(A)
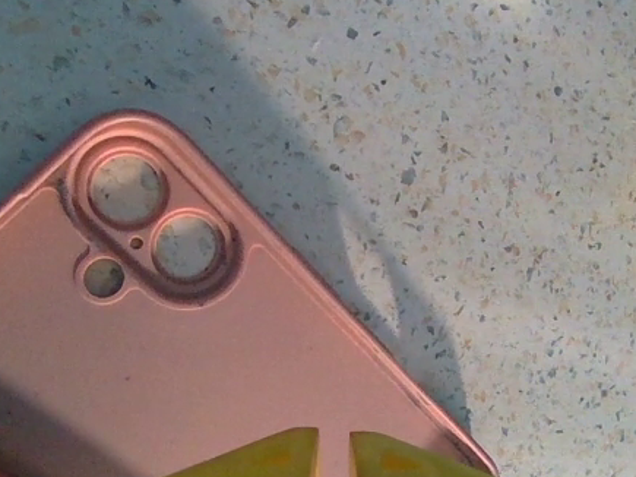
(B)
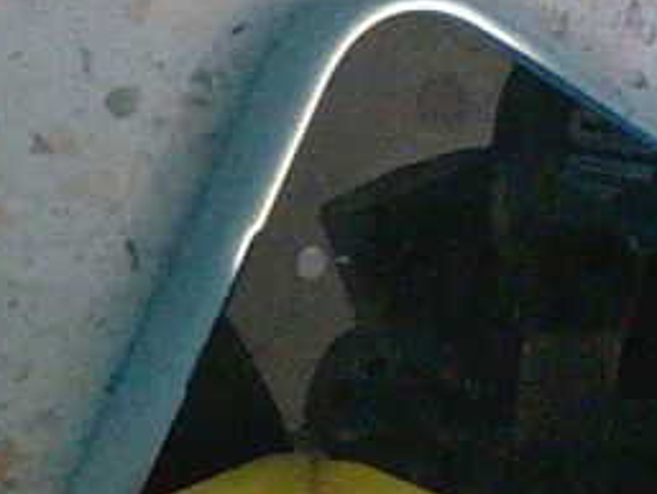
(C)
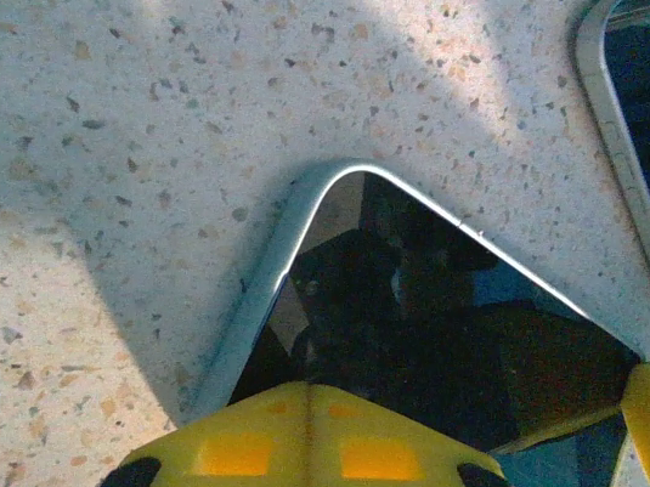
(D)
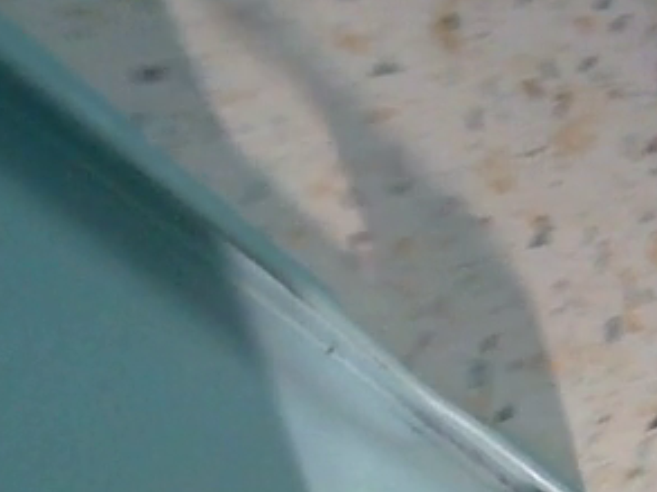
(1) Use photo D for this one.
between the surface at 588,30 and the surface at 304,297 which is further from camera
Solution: surface at 588,30
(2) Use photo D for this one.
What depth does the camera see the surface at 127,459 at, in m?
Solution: 0.075
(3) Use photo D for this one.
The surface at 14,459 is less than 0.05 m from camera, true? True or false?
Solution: false
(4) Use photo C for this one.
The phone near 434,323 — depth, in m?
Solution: 0.119
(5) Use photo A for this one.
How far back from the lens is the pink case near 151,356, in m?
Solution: 0.124
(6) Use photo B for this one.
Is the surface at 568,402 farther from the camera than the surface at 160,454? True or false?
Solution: true
